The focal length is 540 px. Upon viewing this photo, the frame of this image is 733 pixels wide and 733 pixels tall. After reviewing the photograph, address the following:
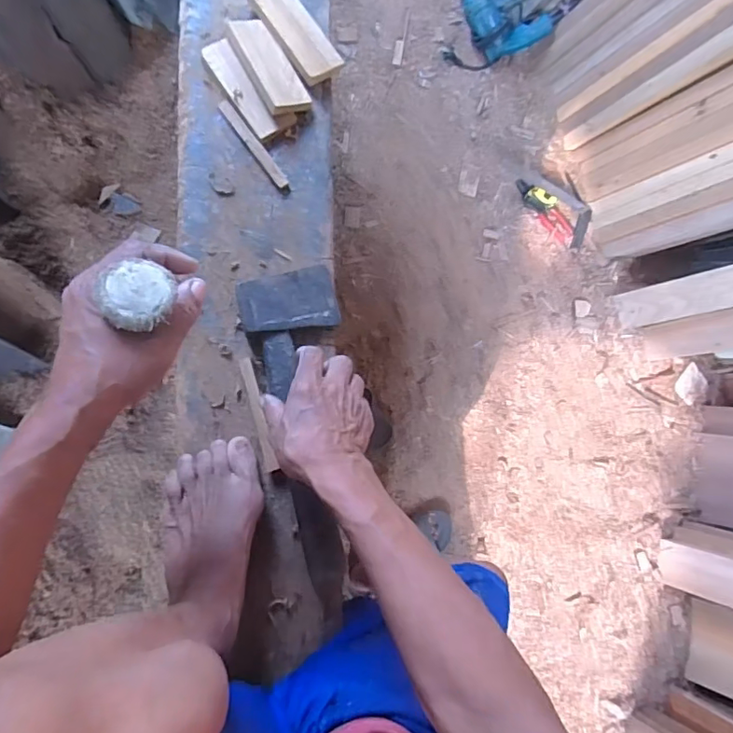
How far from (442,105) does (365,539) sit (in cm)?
122.6

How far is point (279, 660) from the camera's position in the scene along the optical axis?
567 millimetres

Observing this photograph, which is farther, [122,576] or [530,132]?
[530,132]

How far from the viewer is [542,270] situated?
1.321 m

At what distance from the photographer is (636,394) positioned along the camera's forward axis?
133.1 cm

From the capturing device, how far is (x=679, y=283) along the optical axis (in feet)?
3.934

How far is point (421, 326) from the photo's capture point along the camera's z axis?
51.01 inches

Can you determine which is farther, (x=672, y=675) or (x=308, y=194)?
(x=672, y=675)

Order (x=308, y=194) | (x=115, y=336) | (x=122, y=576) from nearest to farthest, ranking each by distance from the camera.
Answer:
(x=115, y=336) < (x=308, y=194) < (x=122, y=576)

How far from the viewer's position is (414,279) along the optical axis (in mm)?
1300

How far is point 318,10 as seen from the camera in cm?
67.7

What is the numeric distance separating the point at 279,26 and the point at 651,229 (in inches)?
38.33

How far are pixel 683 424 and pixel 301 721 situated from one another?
1.293 metres

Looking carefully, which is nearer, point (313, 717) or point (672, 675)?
point (313, 717)

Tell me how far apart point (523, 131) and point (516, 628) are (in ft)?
3.976

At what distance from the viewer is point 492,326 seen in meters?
1.307

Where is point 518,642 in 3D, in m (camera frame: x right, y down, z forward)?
(0.351, 0.639, 1.252)

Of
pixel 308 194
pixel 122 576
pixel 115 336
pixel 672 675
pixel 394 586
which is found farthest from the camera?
pixel 672 675

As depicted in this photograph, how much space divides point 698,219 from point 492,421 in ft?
2.044

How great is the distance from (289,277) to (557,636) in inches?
44.22

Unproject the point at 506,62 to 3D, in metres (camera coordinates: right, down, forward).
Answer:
(0.362, -0.782, 1.369)

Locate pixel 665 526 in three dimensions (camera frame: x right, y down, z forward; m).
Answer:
(0.731, 0.391, 1.317)

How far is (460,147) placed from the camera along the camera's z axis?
133.6 centimetres
